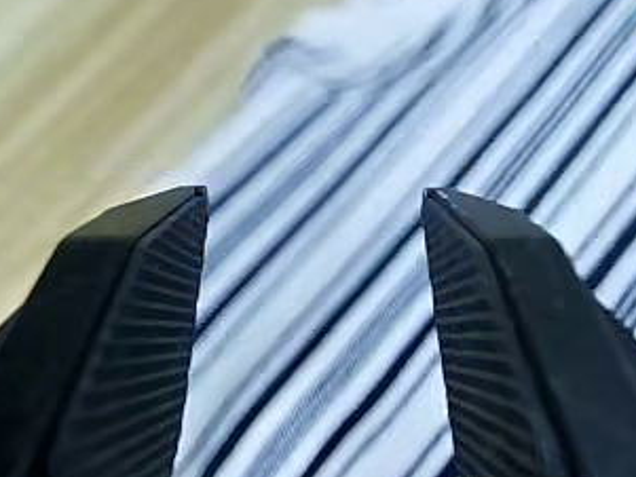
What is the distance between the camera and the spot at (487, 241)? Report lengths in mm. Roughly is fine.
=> Roughly 74 mm.
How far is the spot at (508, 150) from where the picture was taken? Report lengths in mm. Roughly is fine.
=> 184 mm, roughly.
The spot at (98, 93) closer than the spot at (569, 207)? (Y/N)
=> N
